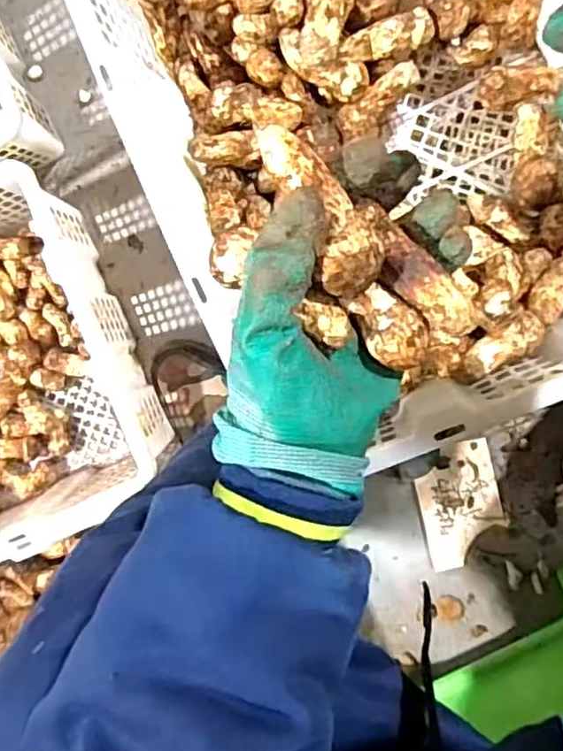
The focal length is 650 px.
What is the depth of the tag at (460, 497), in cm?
72.5
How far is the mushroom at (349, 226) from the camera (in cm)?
27.8
